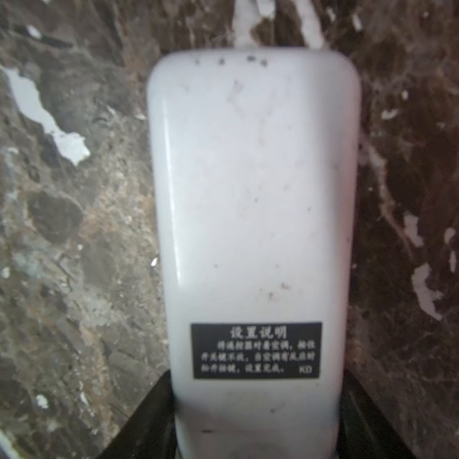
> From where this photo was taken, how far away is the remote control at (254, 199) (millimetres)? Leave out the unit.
64
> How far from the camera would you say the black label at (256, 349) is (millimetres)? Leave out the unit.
71
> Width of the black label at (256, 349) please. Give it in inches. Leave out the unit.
0.6
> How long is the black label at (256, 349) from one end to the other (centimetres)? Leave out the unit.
3.6
